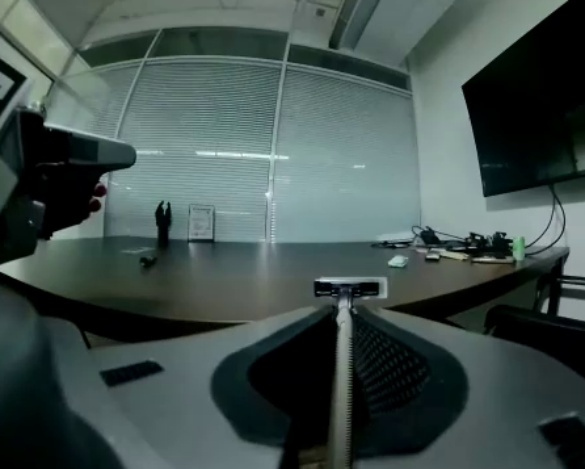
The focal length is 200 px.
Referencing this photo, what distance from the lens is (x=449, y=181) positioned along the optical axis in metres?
1.127

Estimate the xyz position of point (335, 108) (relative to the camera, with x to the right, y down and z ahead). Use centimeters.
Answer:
(31.3, -103.4, 140.6)

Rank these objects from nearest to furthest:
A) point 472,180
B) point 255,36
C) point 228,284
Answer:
point 228,284
point 472,180
point 255,36

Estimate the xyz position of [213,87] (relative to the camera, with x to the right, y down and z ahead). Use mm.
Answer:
(-693, -1126, 1336)

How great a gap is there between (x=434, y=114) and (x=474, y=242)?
120.0 centimetres

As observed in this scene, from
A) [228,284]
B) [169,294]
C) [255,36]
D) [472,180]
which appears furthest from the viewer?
[255,36]

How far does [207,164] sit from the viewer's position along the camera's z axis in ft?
4.499

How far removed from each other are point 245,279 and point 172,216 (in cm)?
119.0

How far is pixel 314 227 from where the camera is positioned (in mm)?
1444

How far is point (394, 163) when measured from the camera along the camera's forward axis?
1455mm

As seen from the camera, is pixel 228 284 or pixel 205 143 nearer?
pixel 228 284

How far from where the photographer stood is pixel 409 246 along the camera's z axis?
1034mm

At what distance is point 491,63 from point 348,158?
3.794ft

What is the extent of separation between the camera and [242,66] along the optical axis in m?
1.340

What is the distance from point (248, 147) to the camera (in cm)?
138.7

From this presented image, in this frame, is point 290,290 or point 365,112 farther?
point 365,112

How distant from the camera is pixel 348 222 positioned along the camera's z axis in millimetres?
1455

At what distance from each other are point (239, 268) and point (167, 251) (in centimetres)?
44.1

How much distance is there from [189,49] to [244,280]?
2.091 m

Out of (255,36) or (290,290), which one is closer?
(290,290)

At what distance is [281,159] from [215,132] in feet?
1.764

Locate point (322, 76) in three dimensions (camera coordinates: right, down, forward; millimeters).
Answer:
(191, -1347, 1386)

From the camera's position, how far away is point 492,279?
0.977 feet
